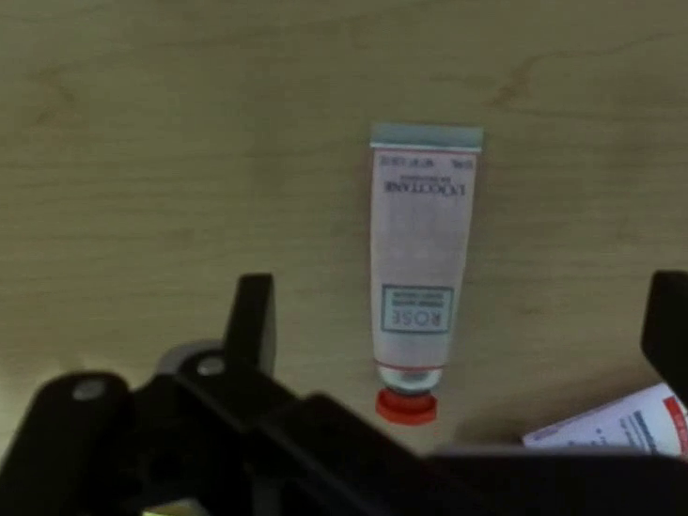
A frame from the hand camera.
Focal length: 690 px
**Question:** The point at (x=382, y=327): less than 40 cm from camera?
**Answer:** yes

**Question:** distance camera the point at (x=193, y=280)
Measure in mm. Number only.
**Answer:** 200

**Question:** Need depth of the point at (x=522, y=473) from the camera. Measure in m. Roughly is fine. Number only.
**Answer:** 0.09

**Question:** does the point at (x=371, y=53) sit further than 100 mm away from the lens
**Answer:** yes

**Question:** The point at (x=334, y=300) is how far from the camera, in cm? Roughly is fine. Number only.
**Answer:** 20

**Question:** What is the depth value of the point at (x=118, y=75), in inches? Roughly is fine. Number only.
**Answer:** 7

